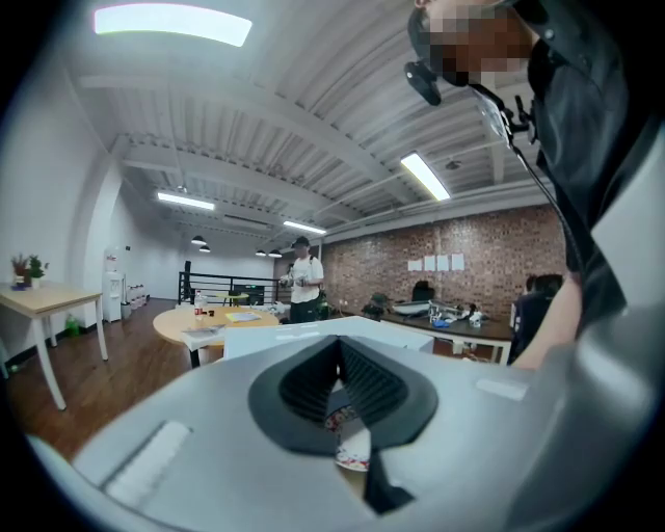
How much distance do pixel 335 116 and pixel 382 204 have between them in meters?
2.505

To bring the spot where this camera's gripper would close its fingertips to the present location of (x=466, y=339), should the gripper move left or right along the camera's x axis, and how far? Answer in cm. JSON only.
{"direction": "right", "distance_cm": 98.2}

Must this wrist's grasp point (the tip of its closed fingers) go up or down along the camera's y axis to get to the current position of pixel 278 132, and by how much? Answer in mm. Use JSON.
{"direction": "up", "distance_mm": 1731}

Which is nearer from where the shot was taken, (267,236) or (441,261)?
(441,261)

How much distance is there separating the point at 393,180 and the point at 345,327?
2783 mm

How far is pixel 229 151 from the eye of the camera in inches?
74.56

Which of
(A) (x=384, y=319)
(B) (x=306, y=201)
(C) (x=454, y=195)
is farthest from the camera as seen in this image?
(B) (x=306, y=201)

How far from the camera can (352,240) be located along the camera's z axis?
180.60 inches

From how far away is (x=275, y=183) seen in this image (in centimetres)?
271.3

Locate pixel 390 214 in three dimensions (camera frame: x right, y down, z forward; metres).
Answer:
(1.243, -1.005, 3.327)

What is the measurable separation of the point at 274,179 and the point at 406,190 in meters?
2.561

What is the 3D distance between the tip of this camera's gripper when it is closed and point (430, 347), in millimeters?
365

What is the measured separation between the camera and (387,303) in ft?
11.497

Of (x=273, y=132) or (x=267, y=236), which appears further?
(x=267, y=236)

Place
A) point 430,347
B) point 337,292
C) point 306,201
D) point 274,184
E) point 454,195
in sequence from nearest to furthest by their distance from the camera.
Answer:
point 430,347 → point 454,195 → point 274,184 → point 306,201 → point 337,292

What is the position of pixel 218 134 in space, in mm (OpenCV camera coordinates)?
(-1607, -1740, 1532)

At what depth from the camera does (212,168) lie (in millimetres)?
1999

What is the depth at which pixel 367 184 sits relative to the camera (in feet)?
9.522

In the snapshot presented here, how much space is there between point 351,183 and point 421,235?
180.6 cm

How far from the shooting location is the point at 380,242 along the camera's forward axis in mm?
3844

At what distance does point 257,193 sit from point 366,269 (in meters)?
3.287

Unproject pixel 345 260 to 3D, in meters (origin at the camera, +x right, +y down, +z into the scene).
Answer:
(0.334, 0.023, 4.716)

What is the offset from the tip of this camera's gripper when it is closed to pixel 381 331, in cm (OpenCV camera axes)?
(12.3, 14.7, 29.1)

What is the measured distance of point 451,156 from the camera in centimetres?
137.8

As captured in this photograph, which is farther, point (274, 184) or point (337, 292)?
point (337, 292)

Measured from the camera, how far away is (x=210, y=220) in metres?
4.154

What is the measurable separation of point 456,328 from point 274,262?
540.0cm
